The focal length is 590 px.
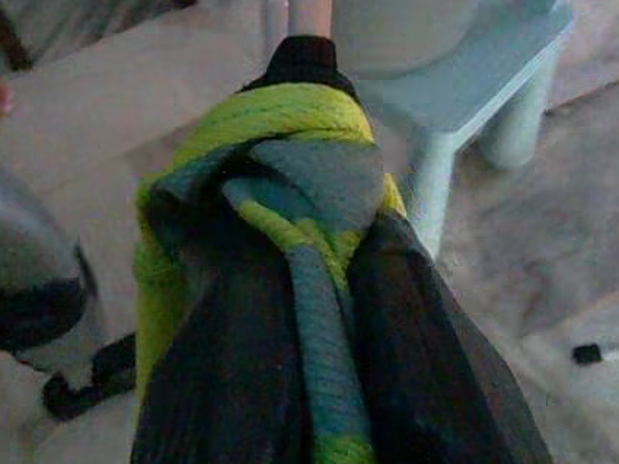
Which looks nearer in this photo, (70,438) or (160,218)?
(160,218)

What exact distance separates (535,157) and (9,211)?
2.750 ft

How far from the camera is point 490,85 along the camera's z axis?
2.213 feet

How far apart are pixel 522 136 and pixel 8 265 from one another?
2.469ft

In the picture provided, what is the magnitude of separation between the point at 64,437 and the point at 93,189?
0.389 meters

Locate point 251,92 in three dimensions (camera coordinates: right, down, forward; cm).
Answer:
(-0.9, -2.0, 8.4)

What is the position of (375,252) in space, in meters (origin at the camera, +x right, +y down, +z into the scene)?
(0.008, 0.002, 0.072)

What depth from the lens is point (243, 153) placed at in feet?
0.252

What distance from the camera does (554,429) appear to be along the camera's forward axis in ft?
2.568

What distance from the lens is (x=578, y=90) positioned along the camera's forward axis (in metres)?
1.056

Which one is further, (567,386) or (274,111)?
(567,386)

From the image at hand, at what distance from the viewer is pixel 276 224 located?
70mm

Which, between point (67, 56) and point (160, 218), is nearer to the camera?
point (160, 218)

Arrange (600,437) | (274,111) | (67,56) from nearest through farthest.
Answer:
(274,111) → (600,437) → (67,56)

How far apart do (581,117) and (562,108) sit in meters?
0.034

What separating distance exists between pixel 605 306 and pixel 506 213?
0.615ft

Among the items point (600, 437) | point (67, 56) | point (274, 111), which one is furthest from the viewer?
point (67, 56)

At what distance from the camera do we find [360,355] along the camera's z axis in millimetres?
64

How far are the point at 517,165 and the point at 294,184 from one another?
0.955m

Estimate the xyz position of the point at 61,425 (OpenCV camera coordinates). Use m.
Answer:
(-0.339, 0.264, 0.797)

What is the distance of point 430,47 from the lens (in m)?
0.649

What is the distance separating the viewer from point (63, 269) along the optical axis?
45.7 centimetres

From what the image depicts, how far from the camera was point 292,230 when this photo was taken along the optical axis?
0.069 meters
